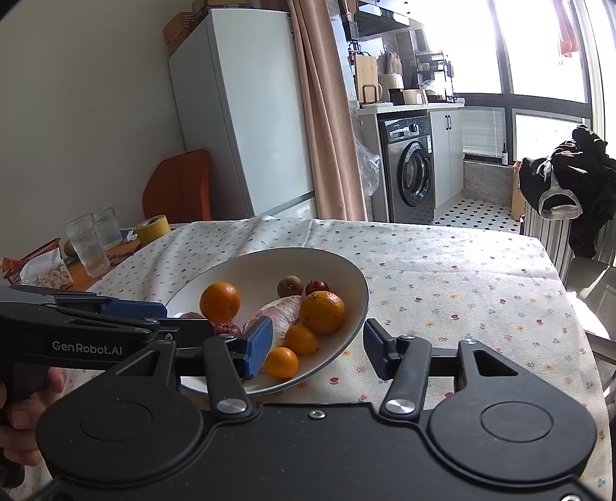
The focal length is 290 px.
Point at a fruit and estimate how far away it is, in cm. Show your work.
Position in the image: (322, 312)
Endpoints: (300, 309), (344, 315)
Size in the image = sqrt((344 - 300)^2 + (315 - 309)^2) = 44 px
Physical size ≈ 3.9 cm
Distance = focal length * physical size / size in the image = 290 * 3.9 / 44 = 25.7 cm
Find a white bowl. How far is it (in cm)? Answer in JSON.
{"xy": [255, 273], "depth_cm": 33.2}
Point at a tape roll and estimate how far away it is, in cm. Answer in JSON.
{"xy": [153, 228], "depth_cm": 55.6}
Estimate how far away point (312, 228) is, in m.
0.48
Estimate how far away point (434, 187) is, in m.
1.99
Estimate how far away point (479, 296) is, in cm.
25.4
